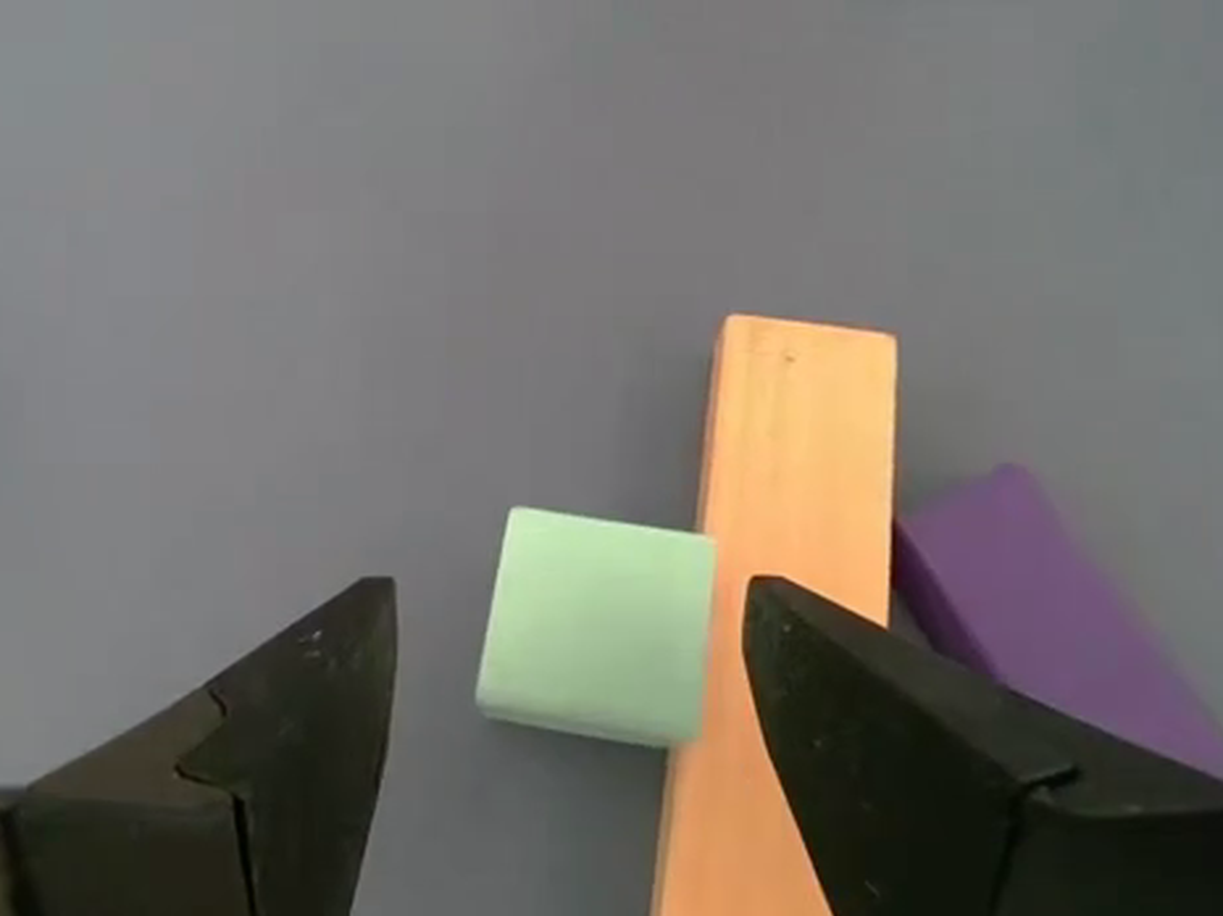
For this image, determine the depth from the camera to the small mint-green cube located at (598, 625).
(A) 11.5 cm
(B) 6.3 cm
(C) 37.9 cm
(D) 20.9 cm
(A) 11.5 cm
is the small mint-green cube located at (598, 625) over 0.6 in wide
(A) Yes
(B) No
(A) Yes
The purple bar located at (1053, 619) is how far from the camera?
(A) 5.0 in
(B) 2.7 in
(A) 5.0 in
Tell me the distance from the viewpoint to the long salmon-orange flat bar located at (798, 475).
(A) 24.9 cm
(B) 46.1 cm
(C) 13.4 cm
(C) 13.4 cm
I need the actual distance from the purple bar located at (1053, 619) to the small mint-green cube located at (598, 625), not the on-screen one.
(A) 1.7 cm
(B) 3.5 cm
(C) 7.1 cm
(C) 7.1 cm
